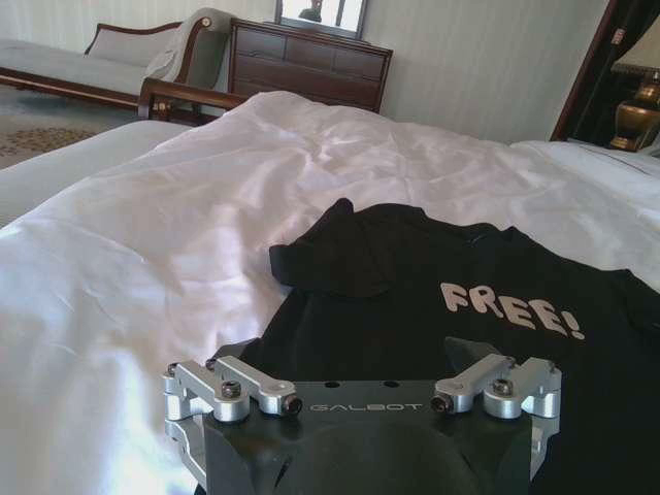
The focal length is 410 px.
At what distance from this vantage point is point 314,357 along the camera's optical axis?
1.063 ft

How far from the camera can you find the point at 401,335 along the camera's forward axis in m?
0.378

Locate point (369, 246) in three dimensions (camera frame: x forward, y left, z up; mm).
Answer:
(505, -47, 7)

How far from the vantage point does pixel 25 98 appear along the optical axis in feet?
10.386

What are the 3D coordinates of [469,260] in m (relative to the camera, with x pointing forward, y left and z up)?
(0.544, -0.185, -0.010)

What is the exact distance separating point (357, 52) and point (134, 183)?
8.934 feet

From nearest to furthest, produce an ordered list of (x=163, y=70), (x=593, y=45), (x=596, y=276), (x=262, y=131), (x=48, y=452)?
(x=48, y=452) < (x=596, y=276) < (x=262, y=131) < (x=163, y=70) < (x=593, y=45)

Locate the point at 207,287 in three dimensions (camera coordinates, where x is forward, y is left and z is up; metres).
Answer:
(0.393, 0.120, -0.033)

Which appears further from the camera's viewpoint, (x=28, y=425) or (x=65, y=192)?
(x=65, y=192)

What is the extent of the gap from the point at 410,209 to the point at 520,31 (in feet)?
10.890

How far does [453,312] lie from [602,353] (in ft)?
0.542

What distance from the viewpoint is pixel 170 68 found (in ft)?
9.064

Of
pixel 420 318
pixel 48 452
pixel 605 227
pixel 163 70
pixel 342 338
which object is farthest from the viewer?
pixel 163 70

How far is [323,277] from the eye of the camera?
0.418 metres

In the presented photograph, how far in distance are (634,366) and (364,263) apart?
302 mm

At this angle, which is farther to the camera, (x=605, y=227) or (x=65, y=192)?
(x=605, y=227)

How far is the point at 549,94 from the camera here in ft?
10.992

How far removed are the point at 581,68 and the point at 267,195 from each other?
3598 mm

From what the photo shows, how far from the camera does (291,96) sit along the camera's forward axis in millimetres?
1560

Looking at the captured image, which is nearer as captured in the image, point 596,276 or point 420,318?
point 420,318

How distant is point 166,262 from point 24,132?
2.813 meters

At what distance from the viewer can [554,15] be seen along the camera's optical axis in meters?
3.107

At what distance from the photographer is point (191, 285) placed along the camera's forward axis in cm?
39.3
